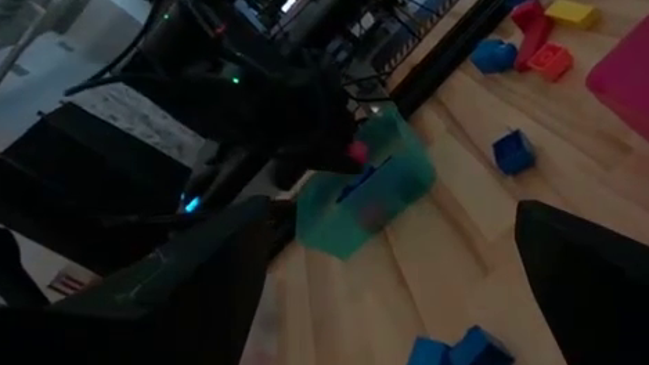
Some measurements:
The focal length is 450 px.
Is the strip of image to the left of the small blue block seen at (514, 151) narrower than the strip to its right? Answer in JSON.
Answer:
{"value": "no"}
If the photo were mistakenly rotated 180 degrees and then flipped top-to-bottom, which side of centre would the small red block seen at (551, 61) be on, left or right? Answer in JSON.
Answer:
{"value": "left"}
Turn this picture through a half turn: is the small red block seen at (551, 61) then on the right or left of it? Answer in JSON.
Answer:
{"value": "left"}
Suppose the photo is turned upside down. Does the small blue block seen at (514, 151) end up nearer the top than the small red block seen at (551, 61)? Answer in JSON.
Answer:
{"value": "yes"}
